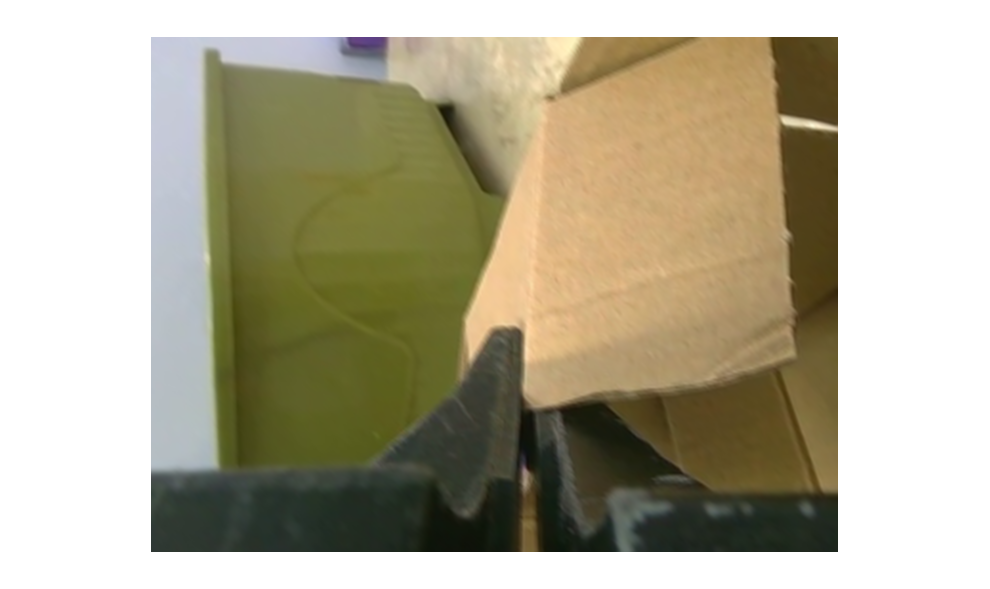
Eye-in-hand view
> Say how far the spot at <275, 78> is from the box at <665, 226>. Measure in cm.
42.7
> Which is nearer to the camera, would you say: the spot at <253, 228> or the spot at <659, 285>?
spot at <659, 285>
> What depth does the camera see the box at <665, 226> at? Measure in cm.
10.7
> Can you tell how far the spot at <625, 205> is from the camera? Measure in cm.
11.3
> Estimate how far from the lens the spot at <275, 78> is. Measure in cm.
48.0
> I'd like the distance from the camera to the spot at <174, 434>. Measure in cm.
72.6
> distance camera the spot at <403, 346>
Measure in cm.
41.9
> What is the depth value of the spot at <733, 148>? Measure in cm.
10.4
